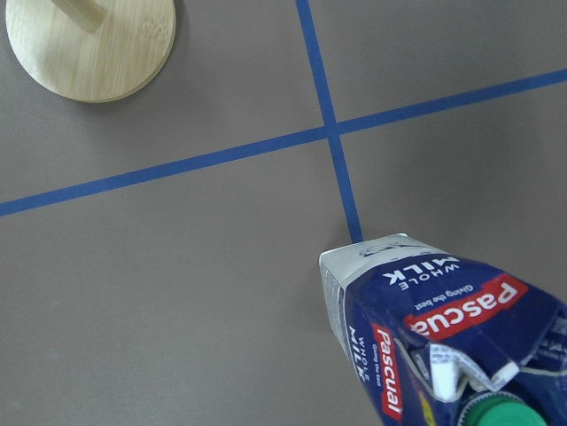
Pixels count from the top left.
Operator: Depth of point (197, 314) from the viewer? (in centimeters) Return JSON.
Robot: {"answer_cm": 33.9}
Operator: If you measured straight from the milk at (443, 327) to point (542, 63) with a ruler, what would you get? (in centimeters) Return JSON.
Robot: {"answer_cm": 27.9}
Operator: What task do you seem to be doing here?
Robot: I seem to be handling or approaching a carton over a table, though the exact goal isn't clear.
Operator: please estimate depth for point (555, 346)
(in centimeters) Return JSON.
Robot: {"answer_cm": 14.6}
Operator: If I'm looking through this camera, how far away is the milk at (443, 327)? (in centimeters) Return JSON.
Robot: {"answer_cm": 17.4}
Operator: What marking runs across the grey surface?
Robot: Blue lines cross each other on it.
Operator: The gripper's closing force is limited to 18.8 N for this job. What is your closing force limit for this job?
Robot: 18.8 N
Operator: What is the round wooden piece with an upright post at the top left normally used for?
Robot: It looks like the base of a stand or holder, normally used to keep something upright.
